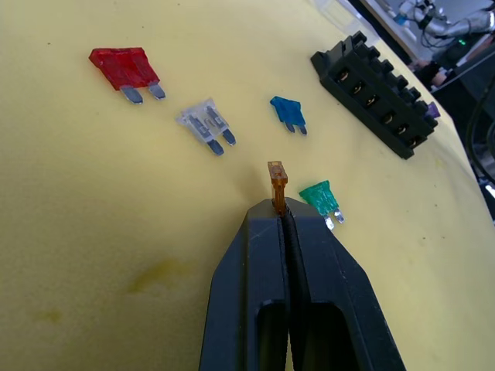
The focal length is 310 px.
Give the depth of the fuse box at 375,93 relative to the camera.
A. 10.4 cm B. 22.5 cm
B

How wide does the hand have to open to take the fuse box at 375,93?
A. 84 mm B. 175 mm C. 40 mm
C

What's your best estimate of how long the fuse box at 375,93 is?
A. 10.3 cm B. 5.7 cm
A

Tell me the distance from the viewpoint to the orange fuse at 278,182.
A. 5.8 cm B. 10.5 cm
B

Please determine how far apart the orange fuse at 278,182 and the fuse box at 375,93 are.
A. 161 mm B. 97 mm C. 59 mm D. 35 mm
A

